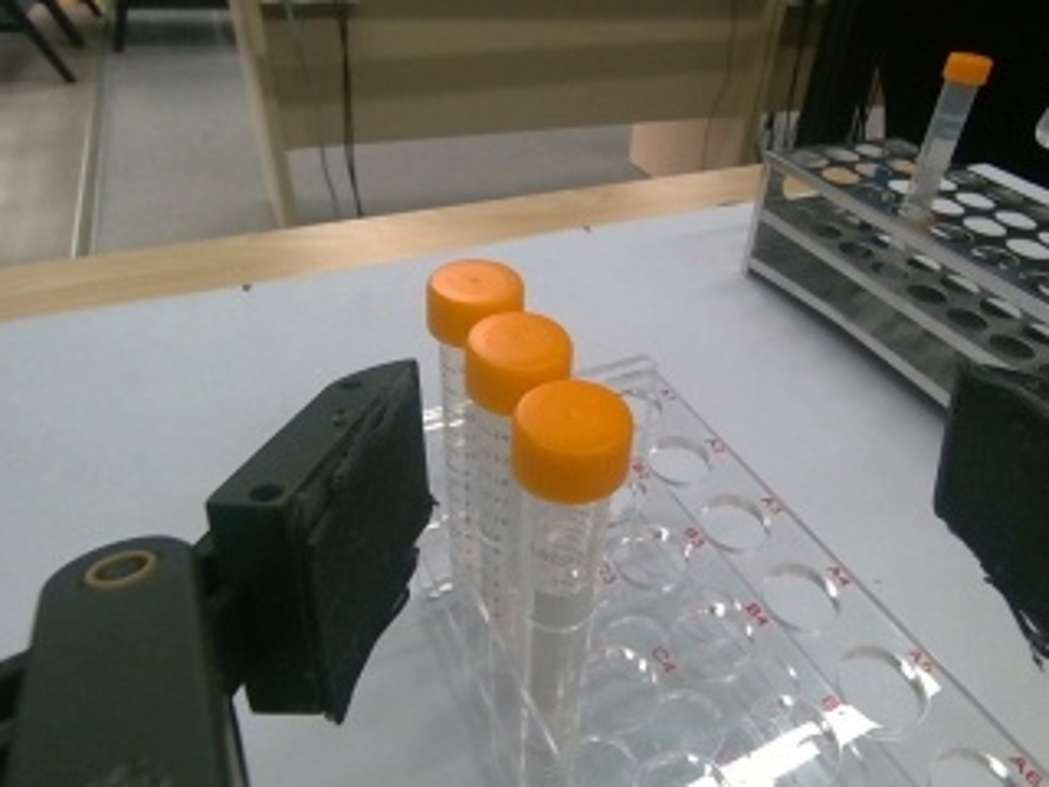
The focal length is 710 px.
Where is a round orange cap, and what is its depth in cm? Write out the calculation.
Location: (519, 342)
Opposite edges: (467, 363), (568, 363)
Size in the image = 568 - 467 = 101 px
True size: about 1.9 cm
Distance = focal length * true size / size in the image = 710 * 1.9 / 101 = 13.4 cm
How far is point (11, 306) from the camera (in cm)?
36.7
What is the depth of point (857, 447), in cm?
30.7
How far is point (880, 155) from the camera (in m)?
0.386
